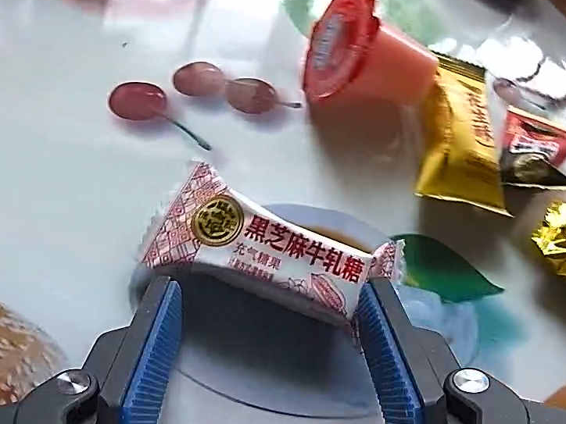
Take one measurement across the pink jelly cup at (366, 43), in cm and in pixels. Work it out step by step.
True size ≈ 4.3 cm
Opposite edges: (309, 42), (421, 45)
Size in the image = √((421 − 309)² + (45 − 42)²) = 112 px
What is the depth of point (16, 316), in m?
0.117
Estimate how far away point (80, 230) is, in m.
0.135
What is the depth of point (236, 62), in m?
0.185
